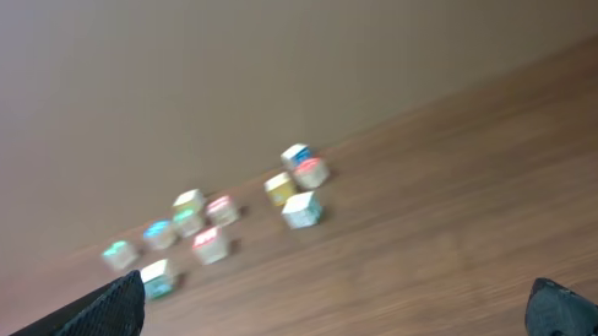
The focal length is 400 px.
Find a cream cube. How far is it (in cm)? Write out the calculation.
Pixel: (120, 255)
Edges: (109, 265), (130, 244)
Span in the image = √((130 - 109)² + (265 - 244)²) = 30 px
Real span ≈ 4.2 cm
Depth = focal length × real span / span in the image = 400 × 4.2 / 30 = 56.0 cm
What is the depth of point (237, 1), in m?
0.545
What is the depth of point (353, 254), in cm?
40.8
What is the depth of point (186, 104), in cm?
61.0
